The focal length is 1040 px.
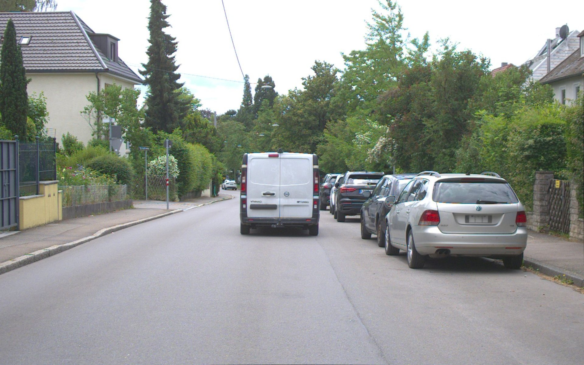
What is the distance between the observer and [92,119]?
60628 mm

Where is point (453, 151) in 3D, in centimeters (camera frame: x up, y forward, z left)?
(94, 3550, -557)

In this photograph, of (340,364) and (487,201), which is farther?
(487,201)

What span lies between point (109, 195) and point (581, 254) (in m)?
22.3

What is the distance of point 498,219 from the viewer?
50.2ft

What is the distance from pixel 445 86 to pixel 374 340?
26551 mm

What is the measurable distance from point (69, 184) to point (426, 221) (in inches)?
702

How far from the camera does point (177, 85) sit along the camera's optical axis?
7675 centimetres

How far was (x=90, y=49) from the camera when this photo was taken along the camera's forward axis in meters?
61.7

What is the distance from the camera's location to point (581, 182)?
19623mm

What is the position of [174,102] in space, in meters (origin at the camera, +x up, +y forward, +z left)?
(5.70, 78.37, 8.67)

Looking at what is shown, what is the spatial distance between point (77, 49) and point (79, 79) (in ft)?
7.14

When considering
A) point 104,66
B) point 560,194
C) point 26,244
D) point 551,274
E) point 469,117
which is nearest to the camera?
point 551,274

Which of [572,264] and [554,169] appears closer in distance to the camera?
[572,264]

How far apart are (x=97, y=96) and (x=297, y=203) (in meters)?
39.4

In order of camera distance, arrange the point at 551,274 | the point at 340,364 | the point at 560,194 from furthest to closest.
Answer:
the point at 560,194
the point at 551,274
the point at 340,364

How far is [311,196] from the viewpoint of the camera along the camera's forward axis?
23.3 meters

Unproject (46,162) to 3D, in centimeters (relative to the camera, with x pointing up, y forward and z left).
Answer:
(44, 2862, 667)

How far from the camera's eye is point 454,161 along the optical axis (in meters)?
35.5

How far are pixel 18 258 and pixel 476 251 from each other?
7539mm

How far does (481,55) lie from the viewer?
35.6m

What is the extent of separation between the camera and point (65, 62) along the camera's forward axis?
199ft

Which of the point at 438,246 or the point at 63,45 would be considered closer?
the point at 438,246
